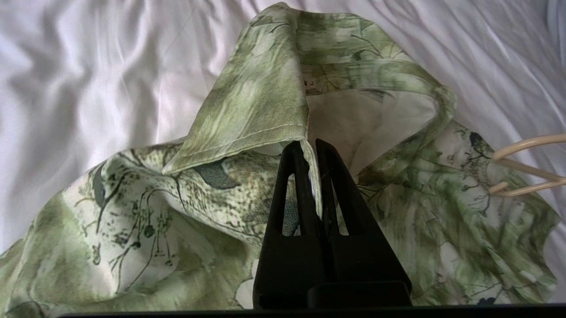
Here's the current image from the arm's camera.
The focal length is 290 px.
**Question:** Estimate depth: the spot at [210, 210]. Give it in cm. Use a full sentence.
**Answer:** Relative to the camera, the spot at [210, 210] sits at a depth of 16.5 centimetres.

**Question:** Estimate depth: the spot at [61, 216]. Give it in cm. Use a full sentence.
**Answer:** Relative to the camera, the spot at [61, 216] sits at a depth of 16.8 centimetres.

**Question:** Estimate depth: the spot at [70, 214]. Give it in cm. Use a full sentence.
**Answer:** Relative to the camera, the spot at [70, 214] sits at a depth of 16.6 centimetres.

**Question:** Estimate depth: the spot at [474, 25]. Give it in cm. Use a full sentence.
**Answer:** Relative to the camera, the spot at [474, 25] sits at a depth of 42.6 centimetres.

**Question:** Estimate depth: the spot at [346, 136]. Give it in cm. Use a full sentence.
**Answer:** Relative to the camera, the spot at [346, 136] sits at a depth of 29.7 centimetres.

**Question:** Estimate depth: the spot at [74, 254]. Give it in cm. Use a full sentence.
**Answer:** Relative to the camera, the spot at [74, 254] sits at a depth of 16.5 centimetres.

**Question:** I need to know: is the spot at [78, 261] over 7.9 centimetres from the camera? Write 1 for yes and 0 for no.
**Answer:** 1

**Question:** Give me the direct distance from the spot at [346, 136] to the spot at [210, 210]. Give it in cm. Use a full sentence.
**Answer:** Between the spot at [346, 136] and the spot at [210, 210], the distance is 17.9 centimetres.

